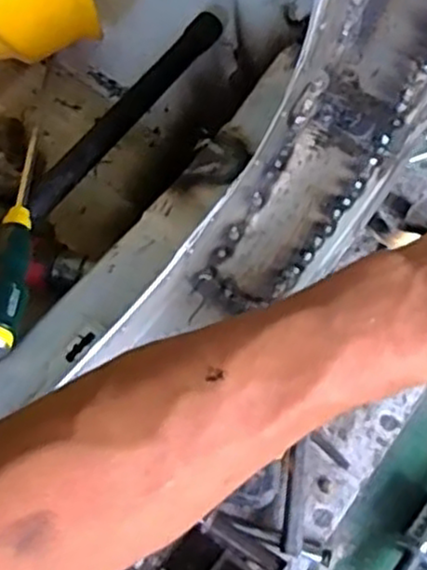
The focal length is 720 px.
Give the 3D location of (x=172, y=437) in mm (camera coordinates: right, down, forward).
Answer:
(-16, 57, 278)

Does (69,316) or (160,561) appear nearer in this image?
(69,316)

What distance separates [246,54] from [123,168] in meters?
0.157

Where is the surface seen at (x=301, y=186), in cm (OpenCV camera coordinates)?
(6.3, -7.1, 51.6)

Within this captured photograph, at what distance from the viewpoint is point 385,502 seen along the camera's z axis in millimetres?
1416

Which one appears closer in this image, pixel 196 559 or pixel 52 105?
pixel 52 105

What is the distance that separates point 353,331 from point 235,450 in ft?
0.220

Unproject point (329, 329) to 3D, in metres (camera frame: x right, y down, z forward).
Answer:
(0.047, 0.017, 0.299)

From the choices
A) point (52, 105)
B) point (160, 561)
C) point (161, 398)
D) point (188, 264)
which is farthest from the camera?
point (160, 561)

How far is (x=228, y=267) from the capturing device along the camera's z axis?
1.728 ft

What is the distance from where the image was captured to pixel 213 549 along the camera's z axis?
0.883 m

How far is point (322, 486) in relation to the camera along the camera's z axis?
0.921m

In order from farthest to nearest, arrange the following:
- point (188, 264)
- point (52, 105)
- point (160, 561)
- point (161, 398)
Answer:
point (160, 561) → point (52, 105) → point (188, 264) → point (161, 398)

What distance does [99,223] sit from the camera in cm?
65.7

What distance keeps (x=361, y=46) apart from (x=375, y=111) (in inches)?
1.77

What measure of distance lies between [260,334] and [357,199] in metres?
0.248

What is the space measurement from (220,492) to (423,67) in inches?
11.67

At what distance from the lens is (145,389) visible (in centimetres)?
28.4

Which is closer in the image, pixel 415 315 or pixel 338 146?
pixel 415 315

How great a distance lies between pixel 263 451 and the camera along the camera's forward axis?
11.69 inches

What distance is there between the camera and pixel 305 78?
45.4 cm

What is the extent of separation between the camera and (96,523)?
272mm

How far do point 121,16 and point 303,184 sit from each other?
334mm
